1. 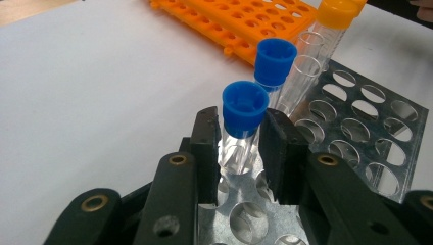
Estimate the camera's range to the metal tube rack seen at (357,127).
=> Maybe 14.8 cm.
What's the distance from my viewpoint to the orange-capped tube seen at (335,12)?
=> Around 12.5 cm.
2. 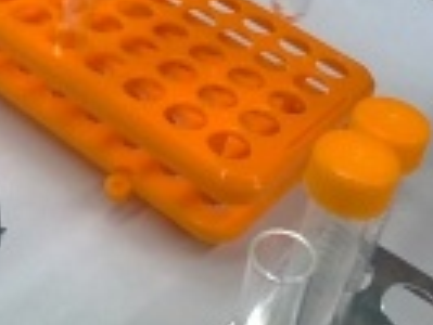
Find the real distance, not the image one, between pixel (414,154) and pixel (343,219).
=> My estimate is 2.8 cm.
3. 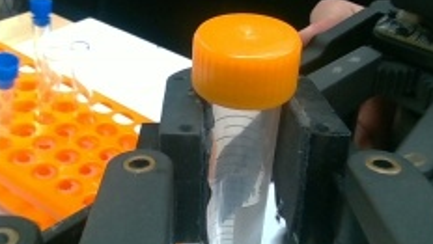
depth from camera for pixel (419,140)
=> I'd estimate 12.3 cm.
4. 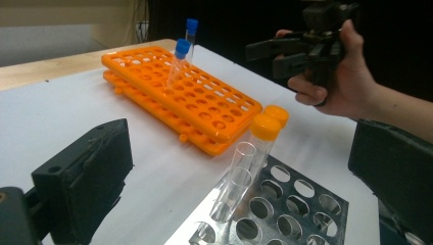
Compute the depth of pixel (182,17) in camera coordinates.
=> That's 140.8 cm.
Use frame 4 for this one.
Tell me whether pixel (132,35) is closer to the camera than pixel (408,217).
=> no
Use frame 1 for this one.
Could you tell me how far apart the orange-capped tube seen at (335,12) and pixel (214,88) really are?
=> Just about 14.9 cm.
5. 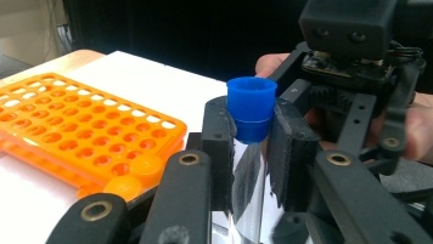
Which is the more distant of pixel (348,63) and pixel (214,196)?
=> Pixel (348,63) is further.
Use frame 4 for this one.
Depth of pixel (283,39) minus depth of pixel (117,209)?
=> About 12.5 cm further away.
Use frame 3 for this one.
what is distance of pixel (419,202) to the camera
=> Pixel (419,202) sits about 6.6 cm away.
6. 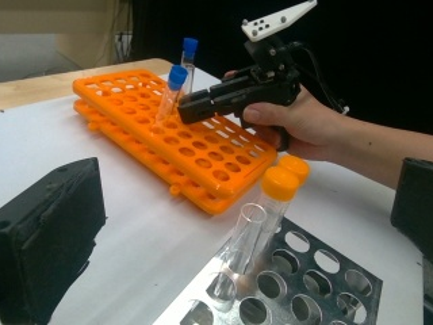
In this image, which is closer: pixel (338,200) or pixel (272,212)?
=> pixel (272,212)
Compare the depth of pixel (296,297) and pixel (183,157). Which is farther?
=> Pixel (183,157).
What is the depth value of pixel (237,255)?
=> Maybe 18.7 cm.
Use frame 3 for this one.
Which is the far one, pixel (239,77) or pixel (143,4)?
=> Pixel (143,4), by depth.
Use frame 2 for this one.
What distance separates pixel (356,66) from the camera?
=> About 34.4 cm.
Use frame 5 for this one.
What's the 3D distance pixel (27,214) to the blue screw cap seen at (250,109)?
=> That's roughly 27.7 cm.
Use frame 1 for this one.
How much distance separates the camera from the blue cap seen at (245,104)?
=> The depth is 7.6 cm.
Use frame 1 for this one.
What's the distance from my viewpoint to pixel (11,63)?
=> Looks like 23.8 cm.
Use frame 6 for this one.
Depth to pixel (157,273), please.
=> Roughly 24.4 cm from the viewpoint.
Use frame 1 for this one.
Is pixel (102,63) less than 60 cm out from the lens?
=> yes
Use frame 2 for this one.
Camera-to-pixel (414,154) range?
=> Depth: 17.5 cm.
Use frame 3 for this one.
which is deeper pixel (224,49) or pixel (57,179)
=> Pixel (57,179).
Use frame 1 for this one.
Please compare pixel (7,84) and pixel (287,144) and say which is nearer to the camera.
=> Pretty sure it's pixel (287,144).
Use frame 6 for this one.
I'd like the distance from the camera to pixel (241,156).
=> Maybe 33.0 cm.
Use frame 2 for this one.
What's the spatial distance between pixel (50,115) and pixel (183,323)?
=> Best guess: 10.9 cm.
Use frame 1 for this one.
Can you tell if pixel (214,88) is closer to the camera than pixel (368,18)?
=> yes
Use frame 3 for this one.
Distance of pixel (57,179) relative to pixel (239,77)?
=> approx 22.7 cm
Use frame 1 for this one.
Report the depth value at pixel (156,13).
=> Around 32.8 cm.
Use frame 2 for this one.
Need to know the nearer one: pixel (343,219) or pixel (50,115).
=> Pixel (343,219) is closest.
